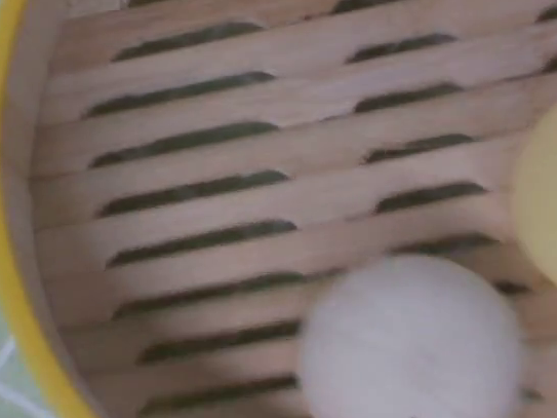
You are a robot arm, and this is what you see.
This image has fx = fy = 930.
farther from camera (the spot at (166,59) vs the spot at (304,358)) ... the spot at (166,59)
the spot at (280,86) vs the spot at (310,351) nearer ... the spot at (310,351)
the spot at (404,109) → the spot at (517,365) length ... 0.08 m
depth at the spot at (517,365) ... 0.22 m
the spot at (125,217) distance to camera ... 0.25 m
Euclidean distance the spot at (280,86) to the spot at (310,351) ... 0.08 m
